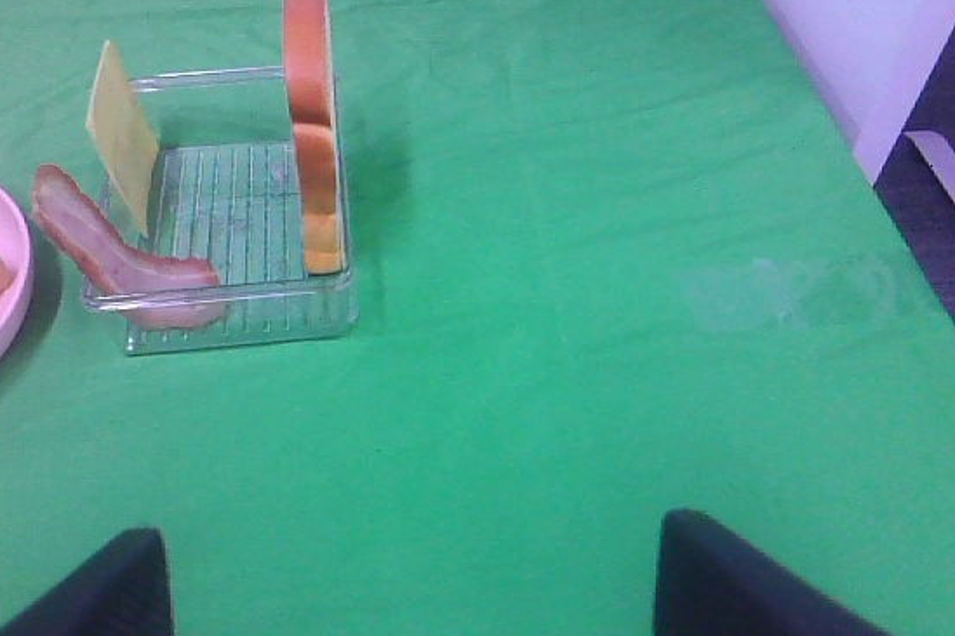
**To get the bacon strip at <66, 212> out of the picture by the shortest sideways route, do I slide it right or left?**
Left.

**Is the horizontal gap from the bacon strip at <66, 212> to the right edge bigger than half the image width?**
Yes.

